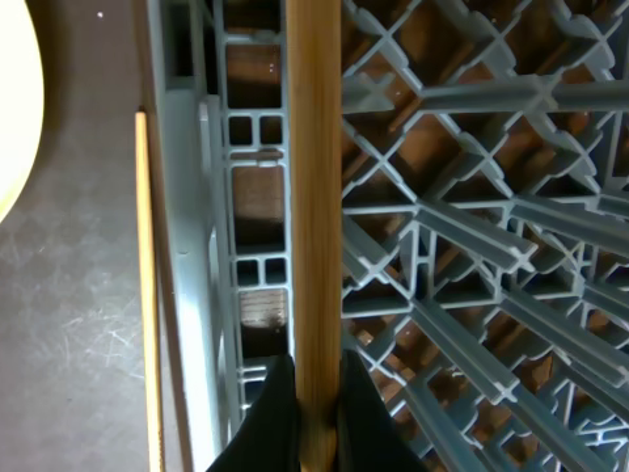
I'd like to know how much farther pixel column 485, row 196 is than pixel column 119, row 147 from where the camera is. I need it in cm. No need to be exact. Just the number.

3

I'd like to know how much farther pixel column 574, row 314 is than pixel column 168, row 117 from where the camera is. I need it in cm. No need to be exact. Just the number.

15

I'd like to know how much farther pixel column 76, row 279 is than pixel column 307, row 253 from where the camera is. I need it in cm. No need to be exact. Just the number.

13

